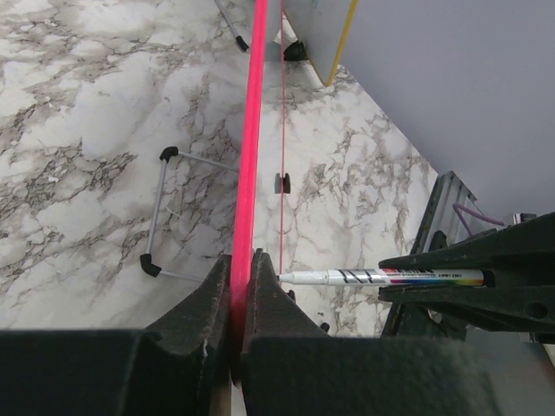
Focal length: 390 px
> Is the camera closer to pixel column 544, row 23 than to pixel column 439, row 182?
Yes
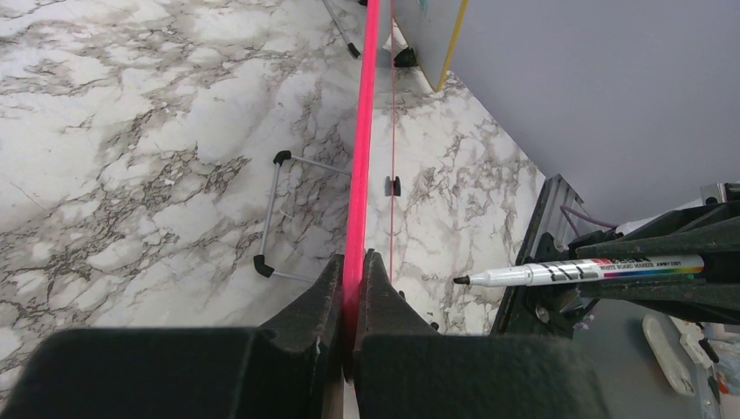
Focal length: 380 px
> Is the camera closer to pixel column 115, row 23 than to pixel column 267, row 44?
Yes
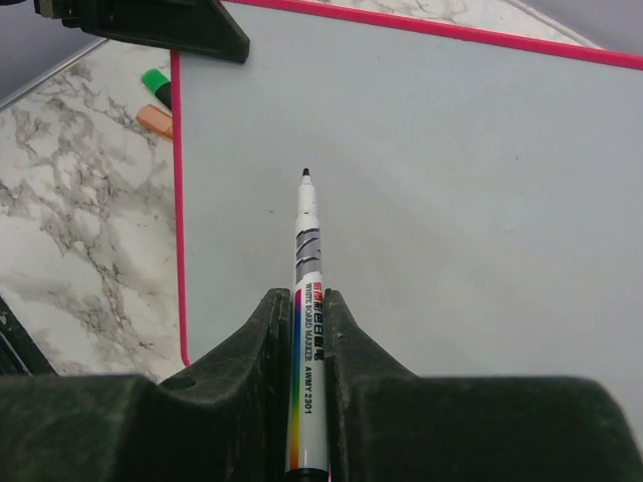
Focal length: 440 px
> Is the camera closer to pixel column 76, row 252 than to pixel column 308, row 35?
No
